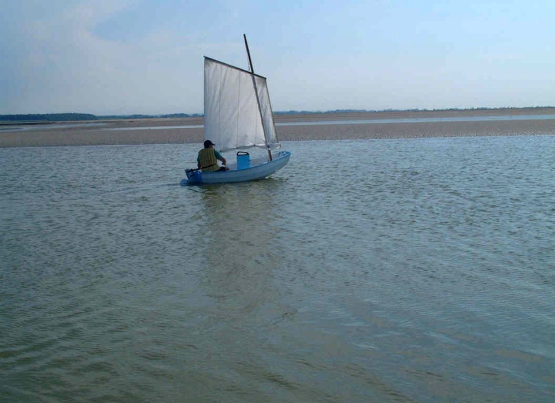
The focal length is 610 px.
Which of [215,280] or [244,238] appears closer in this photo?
[215,280]

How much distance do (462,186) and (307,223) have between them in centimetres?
613

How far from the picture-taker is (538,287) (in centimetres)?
745

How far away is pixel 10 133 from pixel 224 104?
133 ft

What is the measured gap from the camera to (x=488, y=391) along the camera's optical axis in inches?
194

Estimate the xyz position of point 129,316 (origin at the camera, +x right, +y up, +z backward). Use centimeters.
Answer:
(-171, -133, -701)

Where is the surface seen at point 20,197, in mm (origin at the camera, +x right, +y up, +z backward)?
(-7183, 121, -16922)

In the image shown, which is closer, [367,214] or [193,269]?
[193,269]

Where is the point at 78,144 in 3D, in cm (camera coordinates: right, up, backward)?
(-1313, 379, -3991)

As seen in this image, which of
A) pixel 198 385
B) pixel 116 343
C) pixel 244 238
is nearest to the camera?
pixel 198 385

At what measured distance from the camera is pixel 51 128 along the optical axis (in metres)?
69.1

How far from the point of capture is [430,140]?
115ft

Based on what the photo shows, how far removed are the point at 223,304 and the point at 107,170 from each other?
17021mm

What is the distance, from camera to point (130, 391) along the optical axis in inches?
203

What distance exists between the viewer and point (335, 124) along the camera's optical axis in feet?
185

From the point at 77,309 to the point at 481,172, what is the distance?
15.1 metres

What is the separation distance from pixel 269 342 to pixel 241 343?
0.90ft

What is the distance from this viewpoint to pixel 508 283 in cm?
766

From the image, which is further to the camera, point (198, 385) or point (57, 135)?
point (57, 135)

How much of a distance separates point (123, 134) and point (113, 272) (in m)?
41.9

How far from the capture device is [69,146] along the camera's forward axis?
3831 centimetres

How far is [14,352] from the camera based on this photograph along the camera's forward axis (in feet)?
19.9

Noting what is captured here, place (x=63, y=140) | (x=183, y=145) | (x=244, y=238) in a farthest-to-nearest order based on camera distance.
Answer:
(x=63, y=140) → (x=183, y=145) → (x=244, y=238)
